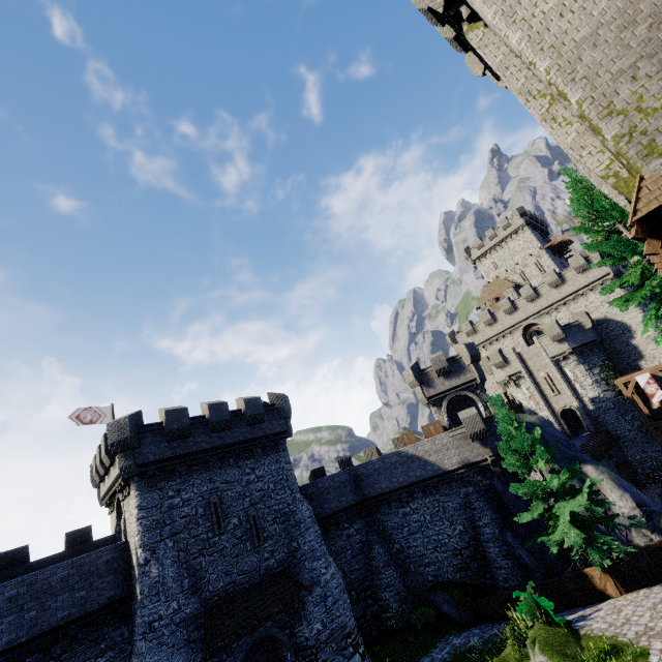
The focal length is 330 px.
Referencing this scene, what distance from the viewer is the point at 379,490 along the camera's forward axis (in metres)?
26.2

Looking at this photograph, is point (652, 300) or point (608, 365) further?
point (652, 300)

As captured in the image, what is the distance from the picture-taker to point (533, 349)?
38.4 meters

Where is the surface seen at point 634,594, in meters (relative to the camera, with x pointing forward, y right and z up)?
(14.74, 13.52, -11.72)

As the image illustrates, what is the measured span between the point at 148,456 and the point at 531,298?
143 feet

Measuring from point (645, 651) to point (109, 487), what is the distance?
26.4m

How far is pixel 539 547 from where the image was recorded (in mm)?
20859

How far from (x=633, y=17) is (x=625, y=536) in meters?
25.1

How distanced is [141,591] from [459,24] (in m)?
28.7

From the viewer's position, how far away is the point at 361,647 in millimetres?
19531

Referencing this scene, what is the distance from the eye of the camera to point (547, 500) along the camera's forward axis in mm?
18609

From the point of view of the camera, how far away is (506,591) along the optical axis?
69.1 feet

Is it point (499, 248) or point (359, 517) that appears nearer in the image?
point (359, 517)

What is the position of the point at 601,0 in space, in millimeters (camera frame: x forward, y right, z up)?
(8719, 7125, 8705)

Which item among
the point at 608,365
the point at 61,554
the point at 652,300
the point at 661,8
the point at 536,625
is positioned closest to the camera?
the point at 661,8

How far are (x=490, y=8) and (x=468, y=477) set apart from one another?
25931mm

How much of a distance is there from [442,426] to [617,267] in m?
26.7

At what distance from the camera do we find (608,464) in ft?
93.5

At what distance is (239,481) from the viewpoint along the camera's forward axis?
2112cm

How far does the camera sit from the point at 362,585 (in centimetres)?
2395

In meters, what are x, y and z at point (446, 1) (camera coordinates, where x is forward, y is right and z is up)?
(12.02, 4.19, 11.96)

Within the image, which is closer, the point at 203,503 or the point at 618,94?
the point at 618,94

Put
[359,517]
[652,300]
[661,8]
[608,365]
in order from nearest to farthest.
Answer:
[661,8] < [359,517] < [608,365] < [652,300]
